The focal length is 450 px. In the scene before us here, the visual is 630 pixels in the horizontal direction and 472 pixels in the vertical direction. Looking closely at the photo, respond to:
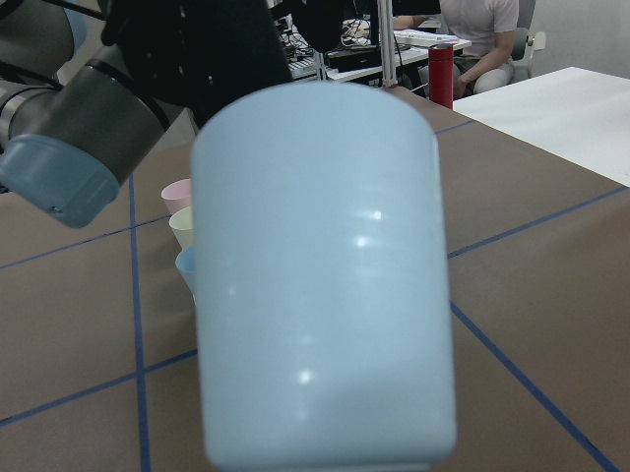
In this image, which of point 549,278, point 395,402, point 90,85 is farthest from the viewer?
point 549,278

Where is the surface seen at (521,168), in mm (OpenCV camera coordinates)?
(385, -124, 855)

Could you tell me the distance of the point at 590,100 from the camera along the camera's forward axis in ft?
4.333

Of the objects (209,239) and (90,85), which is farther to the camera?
(90,85)

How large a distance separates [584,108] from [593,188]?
0.660 m

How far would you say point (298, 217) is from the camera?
0.409ft

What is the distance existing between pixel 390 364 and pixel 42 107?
14.56 inches

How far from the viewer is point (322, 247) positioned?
0.401 feet

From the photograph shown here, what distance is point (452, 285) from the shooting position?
0.624m

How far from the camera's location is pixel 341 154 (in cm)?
13.1

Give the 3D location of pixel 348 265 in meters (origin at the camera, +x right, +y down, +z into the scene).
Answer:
(0.009, 0.008, 0.122)

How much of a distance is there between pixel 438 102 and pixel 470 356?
918mm

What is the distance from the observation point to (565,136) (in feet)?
3.814

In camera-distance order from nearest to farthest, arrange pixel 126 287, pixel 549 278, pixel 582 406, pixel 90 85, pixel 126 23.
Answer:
pixel 126 23 → pixel 90 85 → pixel 582 406 → pixel 549 278 → pixel 126 287

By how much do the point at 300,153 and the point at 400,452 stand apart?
3.28 inches

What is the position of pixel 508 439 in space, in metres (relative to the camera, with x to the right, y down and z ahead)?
(0.184, 0.196, 0.434)

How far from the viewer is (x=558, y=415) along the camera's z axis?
1.461ft

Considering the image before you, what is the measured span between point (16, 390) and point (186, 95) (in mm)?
539

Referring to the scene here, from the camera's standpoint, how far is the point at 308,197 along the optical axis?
126 millimetres

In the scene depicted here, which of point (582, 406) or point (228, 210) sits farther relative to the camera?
point (582, 406)

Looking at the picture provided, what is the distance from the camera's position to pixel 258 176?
0.131 metres

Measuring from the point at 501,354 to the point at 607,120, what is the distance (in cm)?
98.5

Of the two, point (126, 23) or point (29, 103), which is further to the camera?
point (29, 103)
